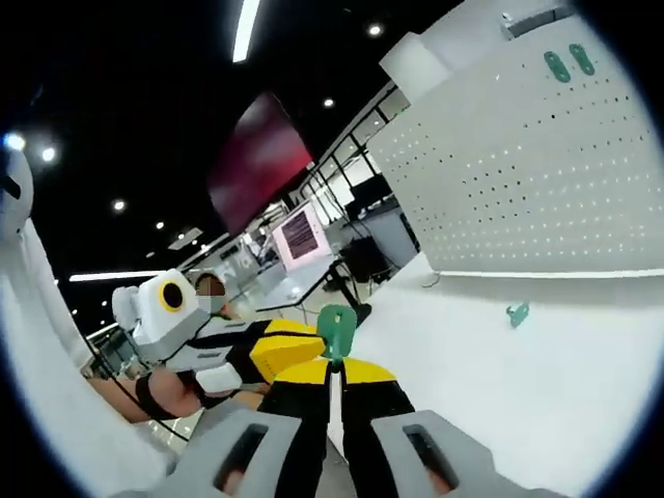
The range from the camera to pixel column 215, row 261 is 479.3 cm.
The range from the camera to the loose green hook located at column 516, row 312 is 23.4 cm.
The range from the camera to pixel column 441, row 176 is 36.0 cm.
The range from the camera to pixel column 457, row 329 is 32.0 cm.
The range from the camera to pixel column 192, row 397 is 13.3 cm.
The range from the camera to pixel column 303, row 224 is 85.3 cm.
